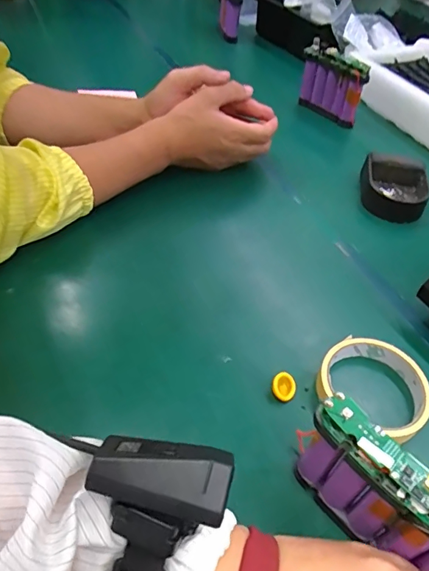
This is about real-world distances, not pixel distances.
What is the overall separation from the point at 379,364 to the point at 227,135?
0.309m

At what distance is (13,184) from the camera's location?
0.410 m

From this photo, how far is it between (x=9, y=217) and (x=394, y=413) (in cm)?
37.9

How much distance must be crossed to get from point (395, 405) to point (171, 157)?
1.174ft

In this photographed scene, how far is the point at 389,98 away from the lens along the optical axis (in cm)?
66.2

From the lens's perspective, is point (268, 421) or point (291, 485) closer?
point (291, 485)

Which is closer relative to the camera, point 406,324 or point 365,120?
point 406,324

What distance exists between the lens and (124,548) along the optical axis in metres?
0.224

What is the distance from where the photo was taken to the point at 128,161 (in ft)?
1.673

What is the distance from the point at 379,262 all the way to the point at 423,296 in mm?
125

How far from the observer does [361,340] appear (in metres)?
0.391

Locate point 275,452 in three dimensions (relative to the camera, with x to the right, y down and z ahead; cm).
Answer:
(4.6, 12.7, 34.0)

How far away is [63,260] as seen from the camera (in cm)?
46.6

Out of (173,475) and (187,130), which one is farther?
(187,130)

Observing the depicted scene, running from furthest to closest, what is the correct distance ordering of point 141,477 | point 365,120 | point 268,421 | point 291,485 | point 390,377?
point 365,120, point 390,377, point 268,421, point 291,485, point 141,477

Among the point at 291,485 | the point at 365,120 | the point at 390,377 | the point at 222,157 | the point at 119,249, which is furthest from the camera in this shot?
the point at 365,120

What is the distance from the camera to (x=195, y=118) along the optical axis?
50.3 cm

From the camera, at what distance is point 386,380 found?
0.392 metres

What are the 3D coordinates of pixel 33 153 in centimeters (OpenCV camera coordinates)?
(-17.5, -12.7, 43.1)

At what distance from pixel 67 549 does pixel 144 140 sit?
40.8 centimetres

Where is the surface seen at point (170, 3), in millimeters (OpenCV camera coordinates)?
(-113, -724, 1144)

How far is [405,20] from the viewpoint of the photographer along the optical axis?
3.458 feet

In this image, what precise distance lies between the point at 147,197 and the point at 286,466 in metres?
0.319
